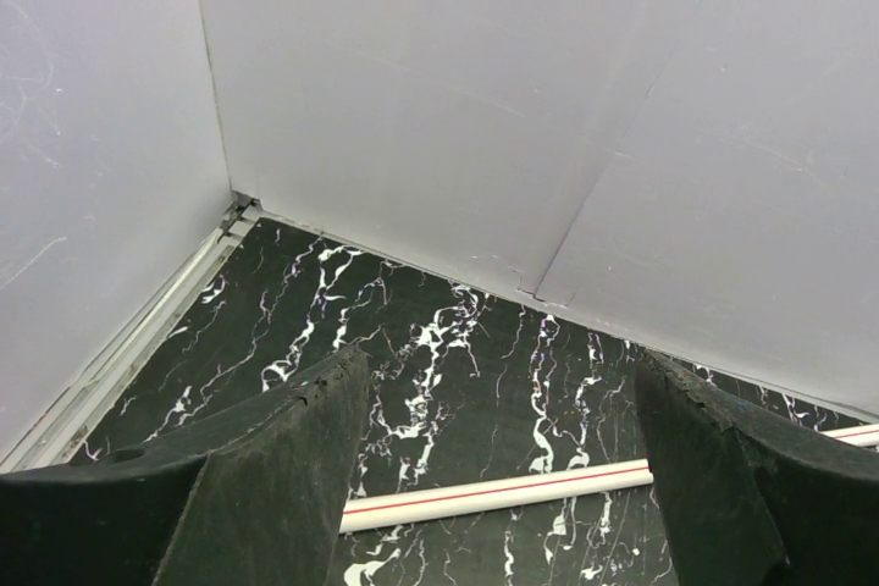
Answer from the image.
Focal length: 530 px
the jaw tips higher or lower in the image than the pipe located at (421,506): Higher.
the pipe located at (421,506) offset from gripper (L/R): 2.8in left.
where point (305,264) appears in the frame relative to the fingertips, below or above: Above.
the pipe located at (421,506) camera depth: 17.8in.
